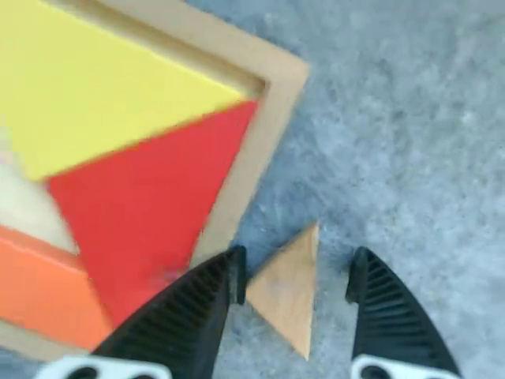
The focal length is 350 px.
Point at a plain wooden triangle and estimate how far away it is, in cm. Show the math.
Pixel: (285, 301)
Opposite edges: (248, 285), (315, 291)
Size in the image = sqrt((315 - 248)^2 + (291 - 285)^2) = 67 px
Real size: about 2.2 cm
Depth = focal length * real size / size in the image = 350 * 2.2 / 67 = 11.5 cm
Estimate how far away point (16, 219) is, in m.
0.12
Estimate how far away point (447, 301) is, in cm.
12.6
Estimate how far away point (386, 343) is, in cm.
8.3
